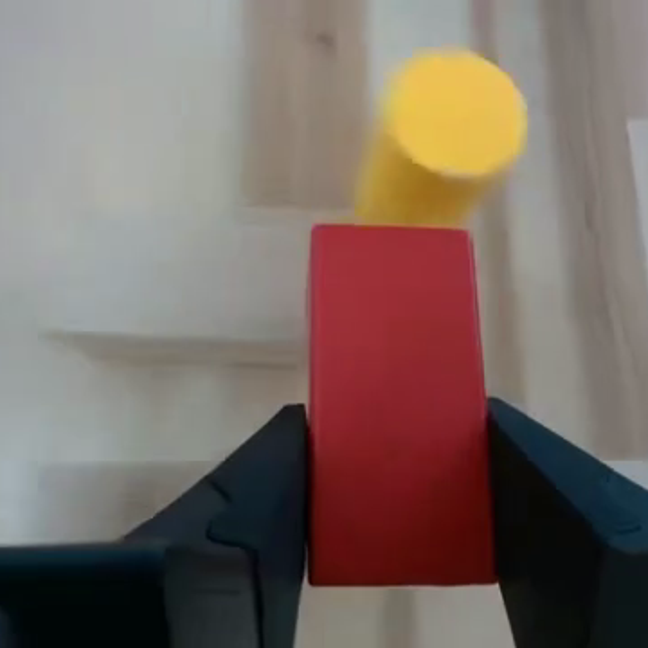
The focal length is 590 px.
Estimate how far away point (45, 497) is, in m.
0.150
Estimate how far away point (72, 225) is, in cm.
16.6
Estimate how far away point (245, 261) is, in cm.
16.9
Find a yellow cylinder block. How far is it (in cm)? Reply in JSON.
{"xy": [443, 132], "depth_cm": 11.7}
